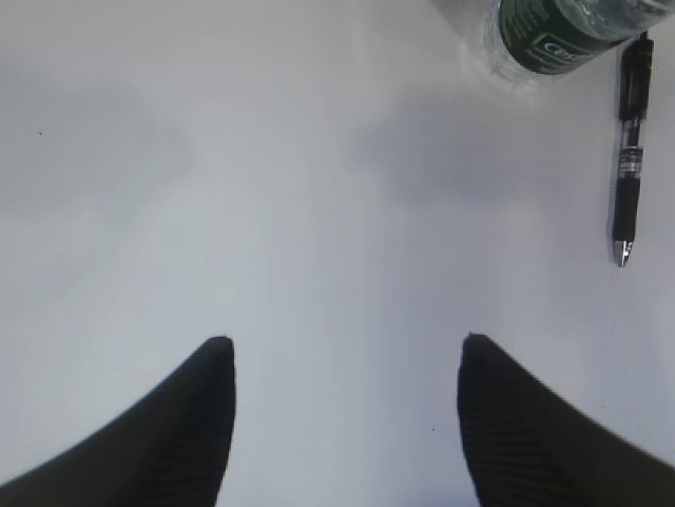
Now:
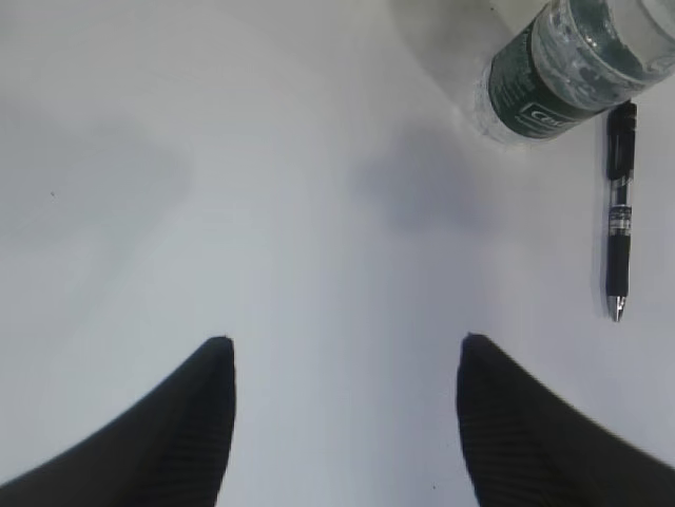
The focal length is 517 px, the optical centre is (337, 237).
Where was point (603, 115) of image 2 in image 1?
[619, 50]
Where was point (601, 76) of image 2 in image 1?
[622, 2]
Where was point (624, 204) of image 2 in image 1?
[636, 146]
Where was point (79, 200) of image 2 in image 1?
[70, 140]
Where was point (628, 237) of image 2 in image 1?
[637, 180]
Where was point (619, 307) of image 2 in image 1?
[625, 253]
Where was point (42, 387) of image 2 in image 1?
[40, 330]
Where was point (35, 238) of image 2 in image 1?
[26, 179]
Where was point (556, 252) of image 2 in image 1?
[563, 196]
